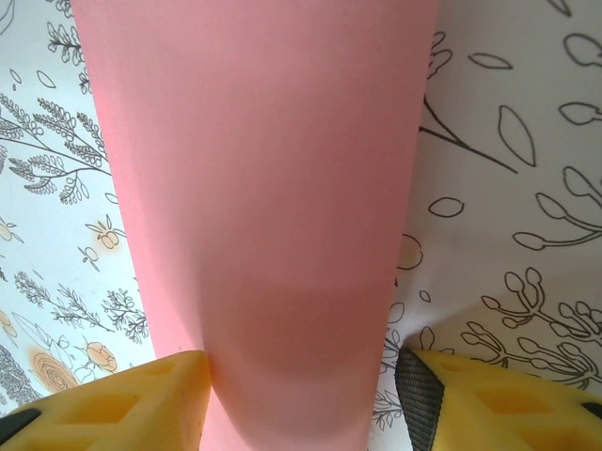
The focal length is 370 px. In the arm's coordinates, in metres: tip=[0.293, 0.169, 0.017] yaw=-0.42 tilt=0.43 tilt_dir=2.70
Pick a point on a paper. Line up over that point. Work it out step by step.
Paper: at (273, 189)
Going straight down, the gripper lands at: (308, 365)
Error right in the image ≈ -0.001 m
Error up in the image ≈ 0.050 m
Image right, in the arm's axes = (cos(yaw), sin(yaw)) = (cos(-0.42), sin(-0.42)) = (0.913, -0.408)
Image up, in the arm's axes = (-sin(yaw), cos(yaw)) = (0.408, 0.913)
Move = error right * image right + error up * image up = -0.001 * (0.913, -0.408) + 0.050 * (0.408, 0.913) = (0.019, 0.046) m
New position = tip + move = (0.293, 0.169) + (0.019, 0.046) = (0.312, 0.215) m
Length of the move = sqrt(0.019^2 + 0.046^2) = 0.050 m
Lined up to begin with (within 0.02 m)? 0.050 >= 0.02, so no
